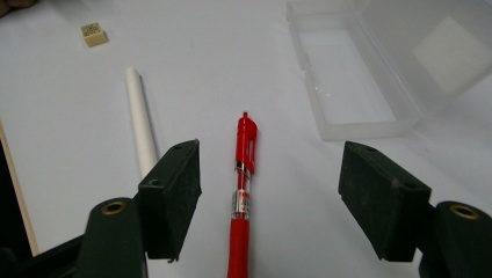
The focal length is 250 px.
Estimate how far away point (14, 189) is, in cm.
19.2
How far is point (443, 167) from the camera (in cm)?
18.0
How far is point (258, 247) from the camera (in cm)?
15.4
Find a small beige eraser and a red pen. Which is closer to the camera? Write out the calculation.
Small beige eraser: at (94, 35), depth ≈ 30.6 cm
Red pen: at (246, 125), depth ≈ 20.4 cm
Depths: 20.4 < 30.6
Answer: red pen
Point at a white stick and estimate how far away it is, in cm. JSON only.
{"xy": [145, 148], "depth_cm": 19.6}
